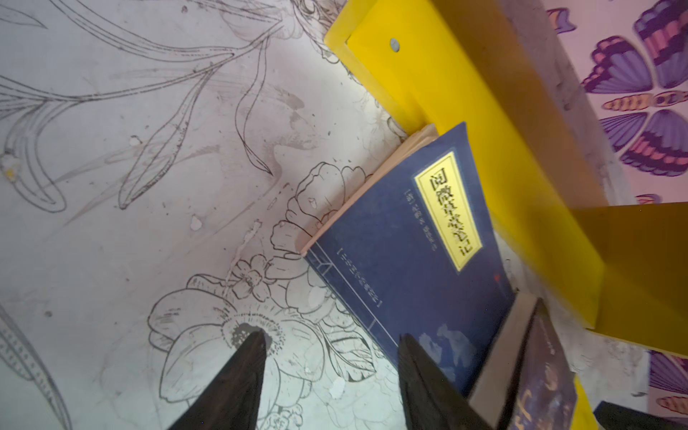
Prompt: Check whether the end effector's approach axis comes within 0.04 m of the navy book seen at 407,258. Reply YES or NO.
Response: NO

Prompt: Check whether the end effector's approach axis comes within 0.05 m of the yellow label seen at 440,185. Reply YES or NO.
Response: NO

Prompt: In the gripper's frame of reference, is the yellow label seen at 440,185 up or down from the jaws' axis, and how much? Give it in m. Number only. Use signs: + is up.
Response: 0.025

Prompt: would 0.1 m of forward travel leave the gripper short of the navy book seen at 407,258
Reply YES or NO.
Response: NO

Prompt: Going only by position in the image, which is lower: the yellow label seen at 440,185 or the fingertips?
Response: the fingertips

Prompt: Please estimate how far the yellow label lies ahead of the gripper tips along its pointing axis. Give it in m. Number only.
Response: 0.099

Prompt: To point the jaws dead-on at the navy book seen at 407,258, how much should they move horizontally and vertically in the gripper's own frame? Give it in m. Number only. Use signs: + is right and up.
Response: 0.058, -0.020

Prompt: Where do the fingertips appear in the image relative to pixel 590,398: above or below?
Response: above

